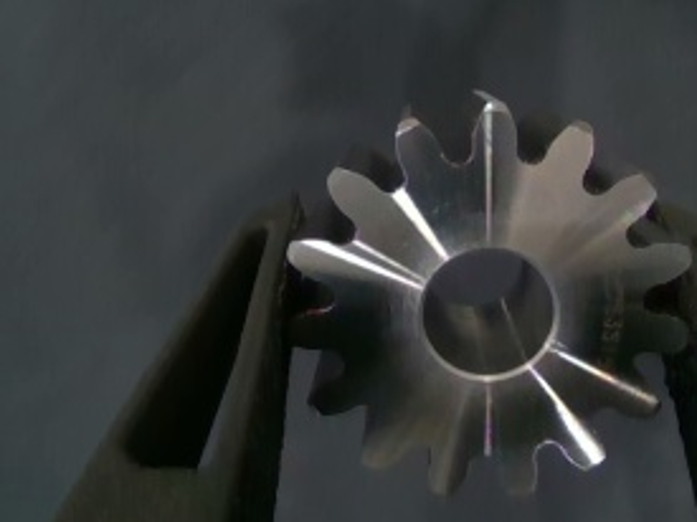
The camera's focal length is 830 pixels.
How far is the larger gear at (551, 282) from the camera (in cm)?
10.1
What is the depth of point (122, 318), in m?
0.196
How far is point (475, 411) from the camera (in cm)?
10.1
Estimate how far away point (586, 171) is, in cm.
9.9
